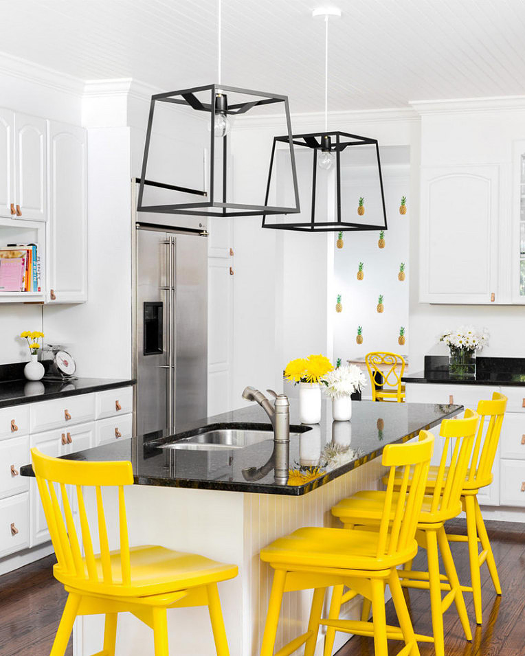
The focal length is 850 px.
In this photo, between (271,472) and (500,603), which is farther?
(500,603)

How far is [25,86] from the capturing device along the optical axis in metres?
4.85

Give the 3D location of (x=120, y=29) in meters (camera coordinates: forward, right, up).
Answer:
(4.14, -0.69, 1.45)

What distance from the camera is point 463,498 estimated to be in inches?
149

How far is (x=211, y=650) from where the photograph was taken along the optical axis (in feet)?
8.73

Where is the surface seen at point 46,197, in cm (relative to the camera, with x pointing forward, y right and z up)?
(491, -125, 76)

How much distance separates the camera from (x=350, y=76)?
16.6ft

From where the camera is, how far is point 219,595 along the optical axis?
8.70 ft

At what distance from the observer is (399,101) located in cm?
575

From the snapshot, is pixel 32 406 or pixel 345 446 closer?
pixel 345 446

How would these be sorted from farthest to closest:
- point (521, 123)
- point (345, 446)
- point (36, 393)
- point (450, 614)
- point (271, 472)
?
point (521, 123), point (36, 393), point (450, 614), point (345, 446), point (271, 472)

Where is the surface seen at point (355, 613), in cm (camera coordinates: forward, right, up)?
(362, 40, -122)

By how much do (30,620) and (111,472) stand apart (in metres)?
1.79

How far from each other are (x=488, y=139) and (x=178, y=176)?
6.90ft

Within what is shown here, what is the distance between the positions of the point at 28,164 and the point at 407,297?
6.57 m

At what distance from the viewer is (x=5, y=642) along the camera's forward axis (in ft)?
11.2

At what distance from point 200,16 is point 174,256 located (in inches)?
74.8

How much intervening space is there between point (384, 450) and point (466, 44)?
2.72 m

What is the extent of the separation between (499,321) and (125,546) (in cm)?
423

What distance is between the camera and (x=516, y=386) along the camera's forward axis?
526 centimetres

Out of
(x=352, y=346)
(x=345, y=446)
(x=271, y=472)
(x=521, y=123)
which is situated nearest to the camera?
(x=271, y=472)

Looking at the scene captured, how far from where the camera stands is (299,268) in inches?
324

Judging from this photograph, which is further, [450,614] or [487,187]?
[487,187]
